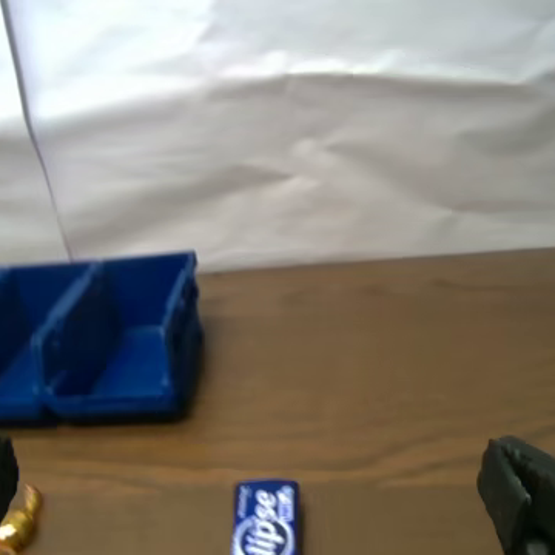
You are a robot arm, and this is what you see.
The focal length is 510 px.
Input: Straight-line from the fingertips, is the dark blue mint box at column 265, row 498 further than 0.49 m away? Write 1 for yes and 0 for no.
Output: 0
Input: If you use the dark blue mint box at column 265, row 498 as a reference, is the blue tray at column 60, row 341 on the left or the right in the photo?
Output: left
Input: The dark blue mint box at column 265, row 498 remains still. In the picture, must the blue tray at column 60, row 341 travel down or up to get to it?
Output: down
